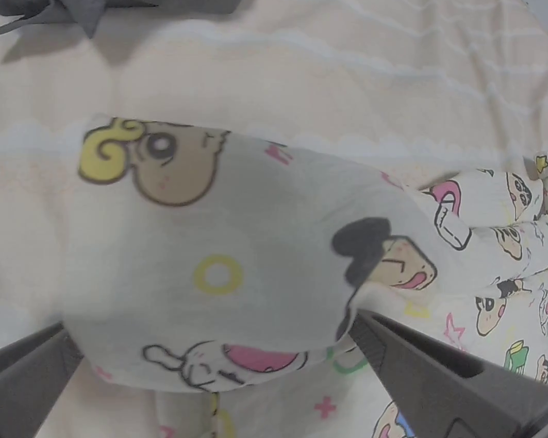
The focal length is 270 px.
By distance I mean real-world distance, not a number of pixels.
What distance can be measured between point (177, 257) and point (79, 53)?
12.1cm

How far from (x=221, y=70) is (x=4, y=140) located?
0.111 m

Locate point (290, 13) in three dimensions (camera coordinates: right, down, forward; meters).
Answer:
(0.018, -0.147, 0.162)

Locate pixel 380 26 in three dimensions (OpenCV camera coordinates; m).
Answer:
(0.108, -0.174, 0.208)

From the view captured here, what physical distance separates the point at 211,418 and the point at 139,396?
2.7 cm

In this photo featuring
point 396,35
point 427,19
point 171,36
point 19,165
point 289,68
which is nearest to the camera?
point 19,165

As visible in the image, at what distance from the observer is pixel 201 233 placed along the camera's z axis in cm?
6.8

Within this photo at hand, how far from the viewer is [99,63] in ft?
0.324

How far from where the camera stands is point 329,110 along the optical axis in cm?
14.5

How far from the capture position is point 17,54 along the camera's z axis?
0.081 meters

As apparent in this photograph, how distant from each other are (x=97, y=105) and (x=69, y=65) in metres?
0.032

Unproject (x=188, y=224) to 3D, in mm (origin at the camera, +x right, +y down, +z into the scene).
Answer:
(-22, 2, 67)

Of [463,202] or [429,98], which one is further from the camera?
[429,98]

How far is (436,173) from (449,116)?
77mm

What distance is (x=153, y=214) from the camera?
0.065 meters

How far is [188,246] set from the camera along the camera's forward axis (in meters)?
0.066

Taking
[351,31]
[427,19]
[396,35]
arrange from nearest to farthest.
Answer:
[351,31]
[396,35]
[427,19]

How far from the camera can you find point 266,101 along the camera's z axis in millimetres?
130

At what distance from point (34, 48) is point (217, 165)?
0.422 feet

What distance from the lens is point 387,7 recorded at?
0.231m

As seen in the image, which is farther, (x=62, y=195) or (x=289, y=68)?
(x=289, y=68)

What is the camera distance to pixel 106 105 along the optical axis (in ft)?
0.316
